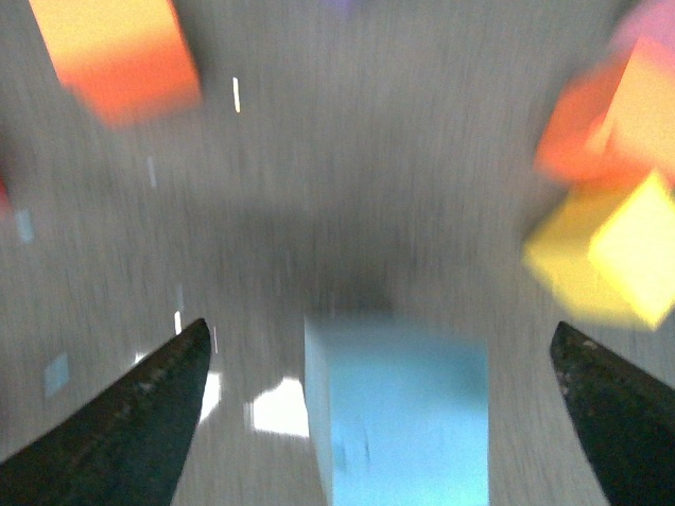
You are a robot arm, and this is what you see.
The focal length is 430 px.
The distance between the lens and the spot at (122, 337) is 9.3 inches.
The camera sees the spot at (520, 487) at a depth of 10.7 inches.
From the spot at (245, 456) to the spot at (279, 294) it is 3.8 inches.
